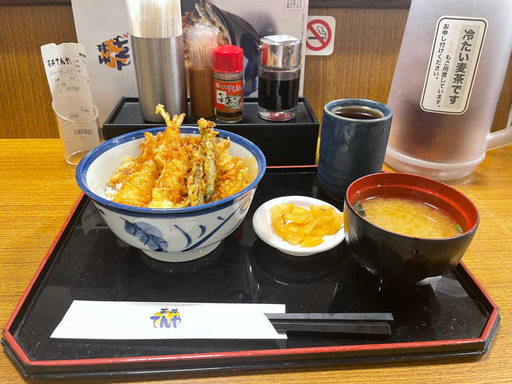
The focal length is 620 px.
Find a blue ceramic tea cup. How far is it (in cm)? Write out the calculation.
Pixel: (351, 142)
Endpoints: (329, 194), (369, 100)
Span in the image = sqrt((369 - 329)**2 + (194 - 100)**2) = 102 px
Physical span ~ 10.2 cm
Distance from the camera = focal length * physical span / span in the image = 620 * 10.2 / 102 = 62.0 cm
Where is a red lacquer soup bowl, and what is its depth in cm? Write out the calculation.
Pixel: (402, 247)
Endpoints: (345, 221), (473, 235)
Span in the image = sqrt((473 - 345)**2 + (235 - 221)**2) = 129 px
Physical span ~ 9.9 cm
Distance from the camera = focal length * physical span / span in the image = 620 * 9.9 / 129 = 47.6 cm
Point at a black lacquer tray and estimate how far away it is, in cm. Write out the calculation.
Pixel: (251, 127)
Endpoints: (109, 117), (316, 138)
Span in the image = sqrt((316 - 109)**2 + (138 - 117)**2) = 208 px
Physical span ~ 23.0 cm
Distance from the camera = focal length * physical span / span in the image = 620 * 23.0 / 208 = 68.6 cm
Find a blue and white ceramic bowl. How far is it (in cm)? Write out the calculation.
Pixel: (168, 223)
Endpoints: (79, 185), (246, 212)
Span in the image = sqrt((246 - 79)**2 + (212 - 185)**2) = 169 px
Physical span ~ 13.5 cm
Distance from the camera = focal length * physical span / span in the image = 620 * 13.5 / 169 = 49.5 cm
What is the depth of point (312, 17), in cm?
72.6
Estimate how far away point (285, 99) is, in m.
0.67
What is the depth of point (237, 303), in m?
0.48
